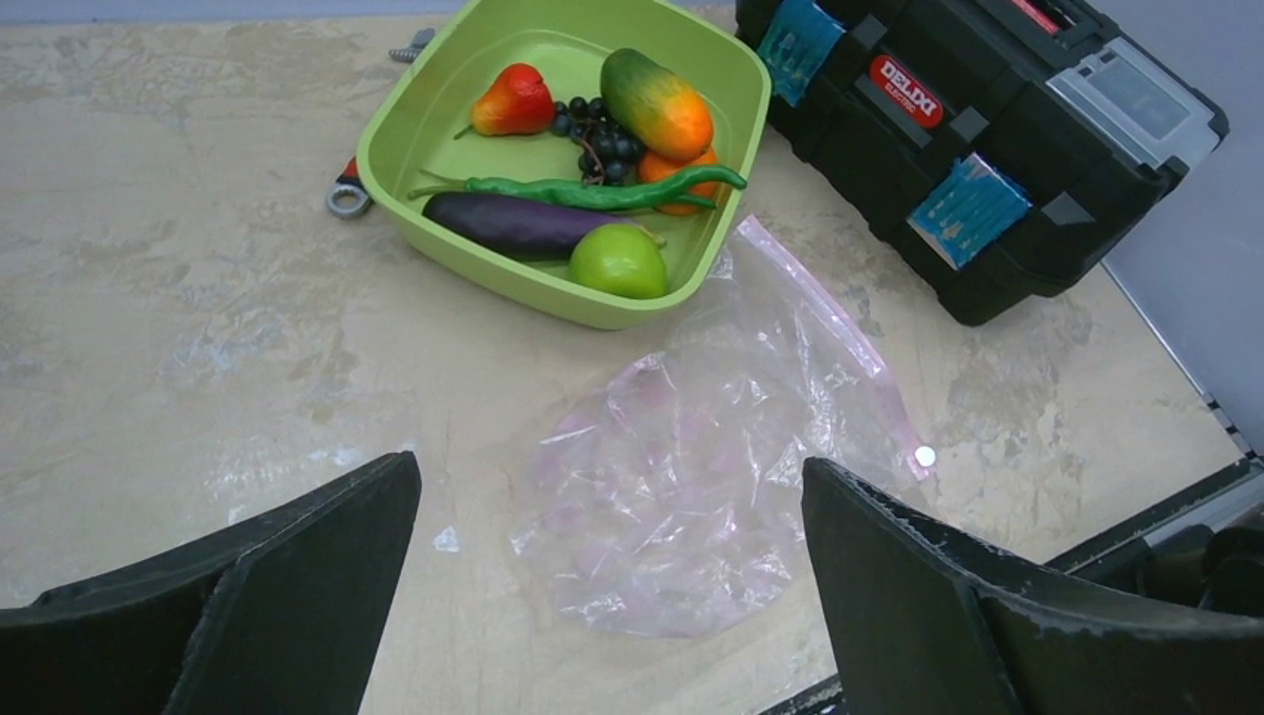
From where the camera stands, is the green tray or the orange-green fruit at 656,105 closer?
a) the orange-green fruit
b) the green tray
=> a
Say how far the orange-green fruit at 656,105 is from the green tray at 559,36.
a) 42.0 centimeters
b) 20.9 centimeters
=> b
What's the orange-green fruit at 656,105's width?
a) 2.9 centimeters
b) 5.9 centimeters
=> b
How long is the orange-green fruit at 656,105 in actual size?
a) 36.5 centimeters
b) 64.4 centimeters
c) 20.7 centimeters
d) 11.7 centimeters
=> d
